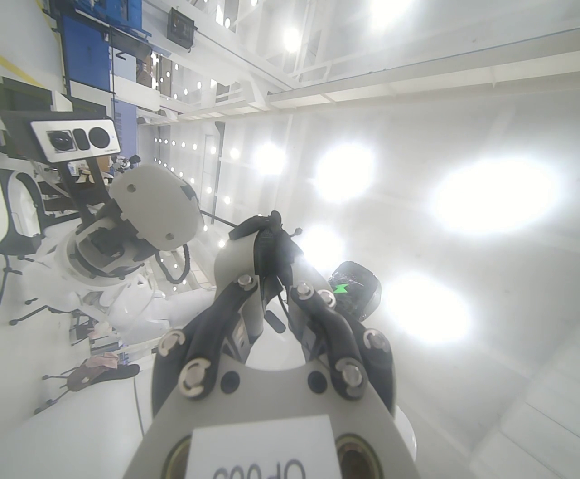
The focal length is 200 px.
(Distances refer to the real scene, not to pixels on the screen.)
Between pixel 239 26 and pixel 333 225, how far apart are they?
16.020 ft

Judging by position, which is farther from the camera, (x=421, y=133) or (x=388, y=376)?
(x=421, y=133)

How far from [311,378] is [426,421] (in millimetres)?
4816

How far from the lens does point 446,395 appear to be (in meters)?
3.04

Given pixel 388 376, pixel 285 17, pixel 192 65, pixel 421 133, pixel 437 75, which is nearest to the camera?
pixel 388 376

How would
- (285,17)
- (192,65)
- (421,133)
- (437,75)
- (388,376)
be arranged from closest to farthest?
1. (388,376)
2. (437,75)
3. (421,133)
4. (285,17)
5. (192,65)

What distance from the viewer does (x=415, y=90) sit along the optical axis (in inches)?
118.58

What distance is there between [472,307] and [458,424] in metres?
1.77

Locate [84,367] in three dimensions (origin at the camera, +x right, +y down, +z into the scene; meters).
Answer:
(-2.554, 1.700, 2.659)

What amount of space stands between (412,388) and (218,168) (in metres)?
6.97

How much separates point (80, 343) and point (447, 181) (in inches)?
264.27

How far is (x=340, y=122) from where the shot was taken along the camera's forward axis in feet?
13.21

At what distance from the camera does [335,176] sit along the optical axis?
4118 mm

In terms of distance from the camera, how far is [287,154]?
501.0 cm

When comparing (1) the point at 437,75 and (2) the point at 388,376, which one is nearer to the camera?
(2) the point at 388,376

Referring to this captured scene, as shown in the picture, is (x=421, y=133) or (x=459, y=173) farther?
(x=421, y=133)

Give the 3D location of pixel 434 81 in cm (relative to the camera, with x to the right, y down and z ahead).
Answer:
(207.5, -207.4, 269.0)

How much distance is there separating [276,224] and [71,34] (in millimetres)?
6535

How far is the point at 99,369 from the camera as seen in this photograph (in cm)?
272.2

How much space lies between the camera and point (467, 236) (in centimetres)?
271.7

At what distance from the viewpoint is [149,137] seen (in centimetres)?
581.5

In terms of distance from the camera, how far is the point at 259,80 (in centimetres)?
495.2

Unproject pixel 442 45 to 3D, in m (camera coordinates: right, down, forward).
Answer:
(2.079, -2.434, 2.561)
